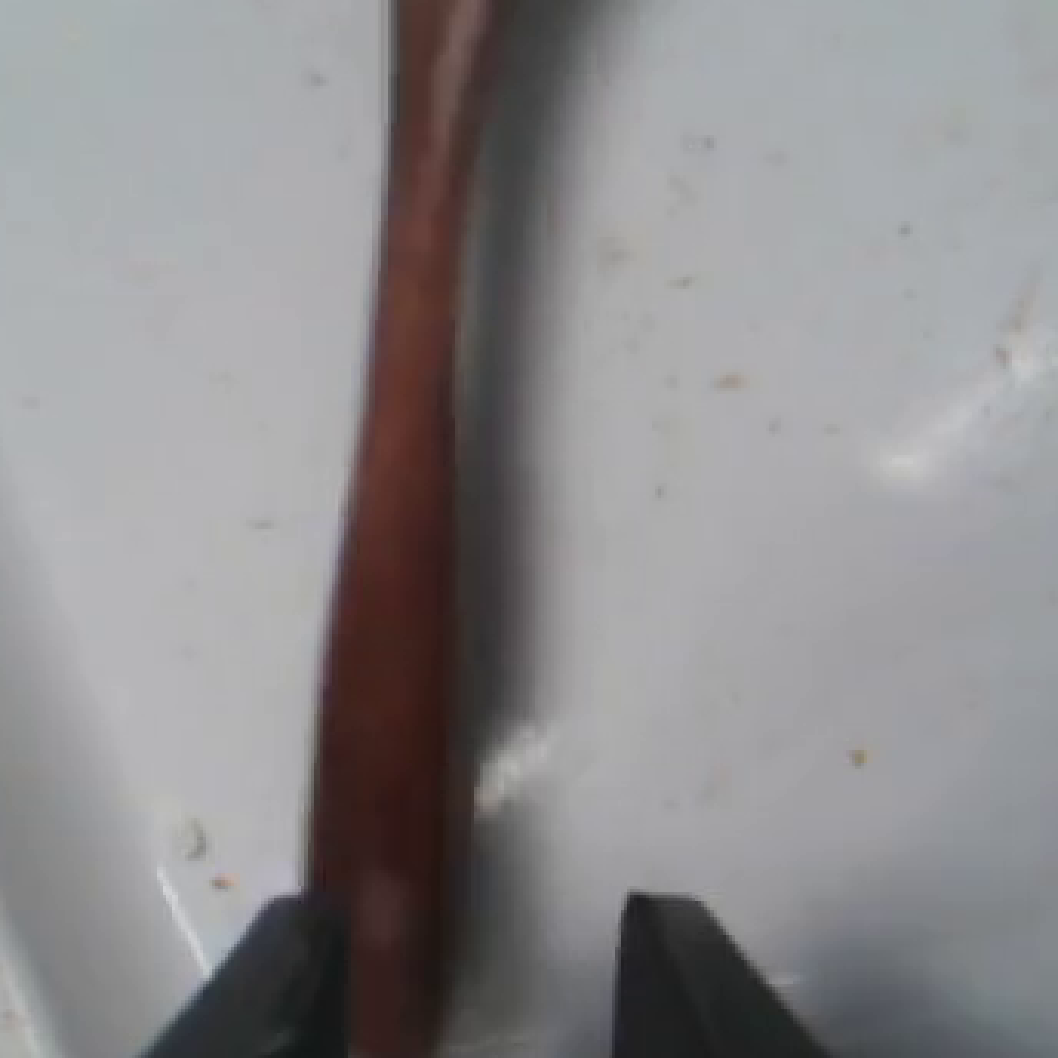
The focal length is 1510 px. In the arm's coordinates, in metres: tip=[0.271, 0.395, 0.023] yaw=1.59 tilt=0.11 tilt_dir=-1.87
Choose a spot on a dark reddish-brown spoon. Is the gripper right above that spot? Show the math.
Dark reddish-brown spoon: pixel (385, 825)
Where the gripper would land: (519, 822)
Offset right in the image ≈ -0.012 m
Offset up in the image ≈ 0.002 m
Image right, in the arm's axes = (cos(yaw), sin(yaw)) = (cos(1.59), sin(1.59)) = (-0.019, 1.000)
Image up, in the arm's axes = (-sin(yaw), cos(yaw)) = (-1.000, -0.019)
Move = offset right × image right + offset up × image up = -0.012 × (-0.019, 1.000) + 0.002 × (-1.000, -0.019) = (-0.002, -0.012) m
Goal = tip + move = (0.271, 0.395) + (-0.002, -0.012) = (0.269, 0.383) m
Length of the move = √((-0.002)² + (-0.012)²) = 0.012 m
Lined up (within 0.02 m)? 0.012 < 0.02, so yes
